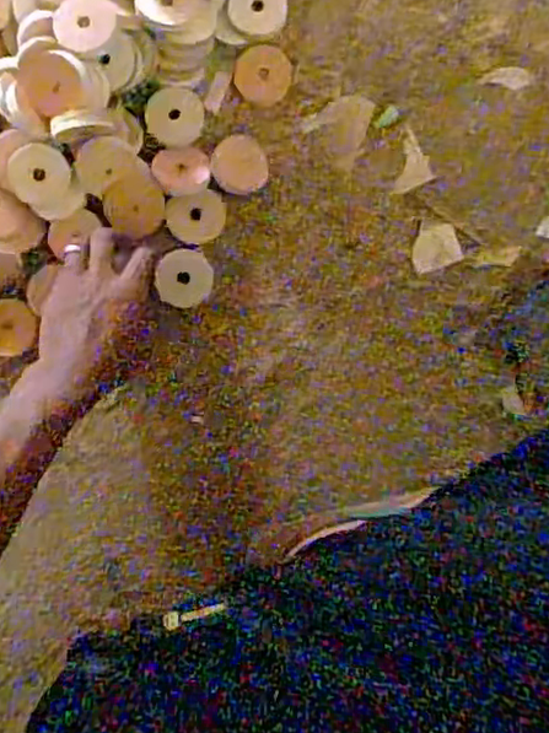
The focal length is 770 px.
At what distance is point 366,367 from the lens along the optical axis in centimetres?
66.8

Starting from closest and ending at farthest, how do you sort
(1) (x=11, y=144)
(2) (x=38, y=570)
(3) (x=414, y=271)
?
(2) (x=38, y=570), (1) (x=11, y=144), (3) (x=414, y=271)

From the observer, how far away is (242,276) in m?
0.68

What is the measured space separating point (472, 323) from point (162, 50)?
1.164 ft

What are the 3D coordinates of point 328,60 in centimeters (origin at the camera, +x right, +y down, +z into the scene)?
(4.8, -27.2, 68.5)

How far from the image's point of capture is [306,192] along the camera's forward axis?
698 millimetres

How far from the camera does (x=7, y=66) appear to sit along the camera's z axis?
24.91 inches

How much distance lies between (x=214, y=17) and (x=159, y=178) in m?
0.15

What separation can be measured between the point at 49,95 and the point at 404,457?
1.325 feet

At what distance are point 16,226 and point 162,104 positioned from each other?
0.17 metres

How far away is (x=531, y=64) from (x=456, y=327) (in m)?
0.24

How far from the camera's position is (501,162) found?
68.2 cm

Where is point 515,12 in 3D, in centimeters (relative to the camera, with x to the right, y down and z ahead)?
(20.8, -30.6, 67.3)

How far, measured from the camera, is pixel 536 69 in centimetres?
67.2

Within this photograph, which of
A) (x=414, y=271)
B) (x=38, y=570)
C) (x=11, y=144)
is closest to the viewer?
(x=38, y=570)

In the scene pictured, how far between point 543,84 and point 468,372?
25.8cm

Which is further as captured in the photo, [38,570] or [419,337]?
[419,337]

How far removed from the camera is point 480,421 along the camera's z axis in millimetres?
608

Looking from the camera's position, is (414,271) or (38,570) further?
(414,271)

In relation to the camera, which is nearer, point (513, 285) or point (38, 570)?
point (38, 570)

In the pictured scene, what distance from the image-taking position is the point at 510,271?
67.9 cm

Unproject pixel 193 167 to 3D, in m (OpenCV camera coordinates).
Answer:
(-0.072, -0.177, 0.679)

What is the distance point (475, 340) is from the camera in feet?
2.20
